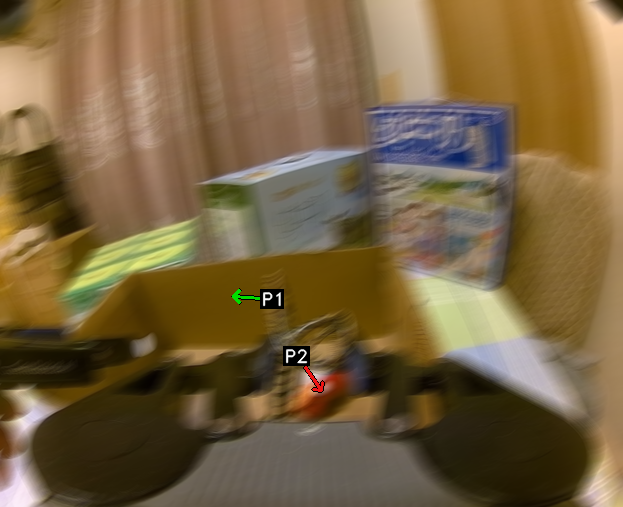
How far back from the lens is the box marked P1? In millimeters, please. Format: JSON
{"answer_mm": 333}
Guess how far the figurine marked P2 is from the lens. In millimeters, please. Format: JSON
{"answer_mm": 260}
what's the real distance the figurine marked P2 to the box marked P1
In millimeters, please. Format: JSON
{"answer_mm": 149}
